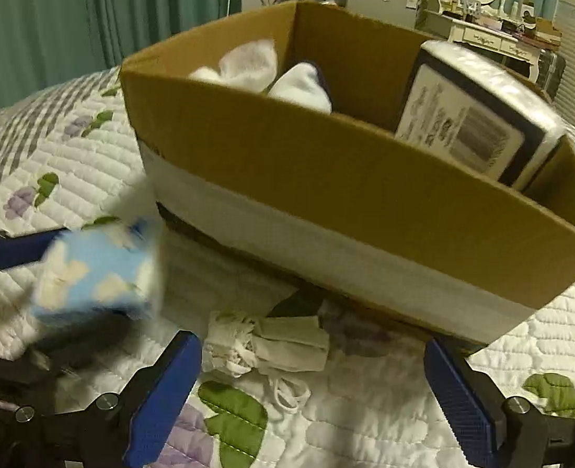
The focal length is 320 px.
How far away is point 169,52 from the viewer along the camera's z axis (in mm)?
143

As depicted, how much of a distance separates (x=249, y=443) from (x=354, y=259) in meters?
0.09

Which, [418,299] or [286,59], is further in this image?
[286,59]

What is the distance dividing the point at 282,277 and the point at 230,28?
0.523ft

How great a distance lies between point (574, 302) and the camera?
0.16 metres

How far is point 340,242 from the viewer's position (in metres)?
0.13

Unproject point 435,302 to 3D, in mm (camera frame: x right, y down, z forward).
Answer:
(65, 30, 129)

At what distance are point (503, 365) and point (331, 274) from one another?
11.6cm

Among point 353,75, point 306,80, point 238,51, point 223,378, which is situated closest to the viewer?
point 223,378

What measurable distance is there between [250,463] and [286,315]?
81 mm

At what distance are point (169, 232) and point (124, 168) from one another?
88 mm

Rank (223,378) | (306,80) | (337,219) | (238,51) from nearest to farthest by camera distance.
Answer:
(337,219) → (223,378) → (238,51) → (306,80)

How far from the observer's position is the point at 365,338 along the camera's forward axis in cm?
16.2

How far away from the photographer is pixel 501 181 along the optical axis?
127 mm

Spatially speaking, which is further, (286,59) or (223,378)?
(286,59)

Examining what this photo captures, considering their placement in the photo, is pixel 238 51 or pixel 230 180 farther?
pixel 238 51

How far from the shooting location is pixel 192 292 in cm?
17.7

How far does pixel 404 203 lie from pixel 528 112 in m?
0.08

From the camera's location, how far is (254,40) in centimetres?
20.2

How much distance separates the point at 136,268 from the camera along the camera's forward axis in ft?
0.43

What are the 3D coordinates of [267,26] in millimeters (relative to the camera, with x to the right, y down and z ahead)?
(-18, -155, 206)

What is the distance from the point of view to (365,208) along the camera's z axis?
0.11m

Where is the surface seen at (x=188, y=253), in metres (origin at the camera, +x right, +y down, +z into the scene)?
(-0.061, 0.012, 0.193)
